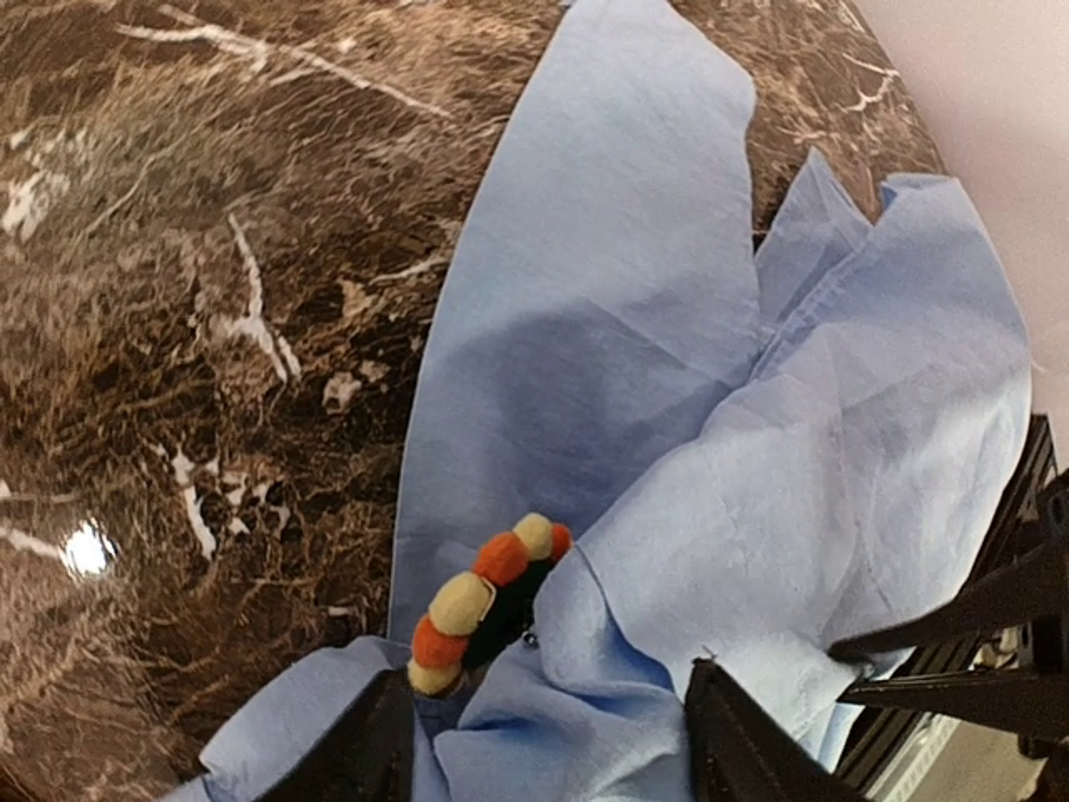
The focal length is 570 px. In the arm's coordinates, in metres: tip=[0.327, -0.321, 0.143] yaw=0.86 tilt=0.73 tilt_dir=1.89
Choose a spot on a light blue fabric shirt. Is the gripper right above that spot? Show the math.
Light blue fabric shirt: pixel (774, 438)
Spot straight below the gripper: (512, 681)
Offset right in the image ≈ 0.092 m
Offset up in the image ≈ 0.053 m
Image right, in the arm's axes = (cos(yaw), sin(yaw)) = (cos(0.86), sin(0.86)) = (0.652, 0.758)
Image up, in the arm's axes = (-sin(yaw), cos(yaw)) = (-0.758, 0.652)
Move = offset right · image right + offset up · image up = 0.092 · (0.652, 0.758) + 0.053 · (-0.758, 0.652) = (0.020, 0.104) m
Target = tip + move = (0.327, -0.321) + (0.020, 0.104) = (0.347, -0.217) m
Length of the move = √(0.020² + 0.104²) = 0.106 m
Lined up (within 0.02 m)? 0.106 ≥ 0.02, so no
